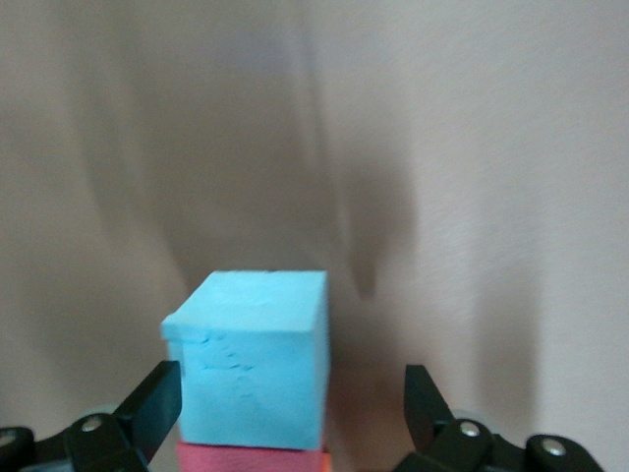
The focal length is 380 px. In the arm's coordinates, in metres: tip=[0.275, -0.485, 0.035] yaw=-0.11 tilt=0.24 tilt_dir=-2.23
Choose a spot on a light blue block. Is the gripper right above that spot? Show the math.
Light blue block: pixel (251, 359)
Spot straight below the gripper: (293, 384)
Gap right in the image ~ -0.013 m
Gap up in the image ~ 0.022 m
Image right, in the arm's axes = (cos(yaw), sin(yaw)) = (cos(-0.11), sin(-0.11)) = (0.994, -0.110)
Image up, in the arm's axes = (-sin(yaw), cos(yaw)) = (0.110, 0.994)
Move = gap right * image right + gap up * image up = -0.013 * (0.994, -0.110) + 0.022 * (0.110, 0.994) = (-0.011, 0.023) m
Goal = tip + move = (0.275, -0.485) + (-0.011, 0.023) = (0.264, -0.462) m
Length of the move = sqrt((-0.011)**2 + 0.023**2) = 0.025 m
Lined up (within 0.02 m)? 0.025 >= 0.02, so no
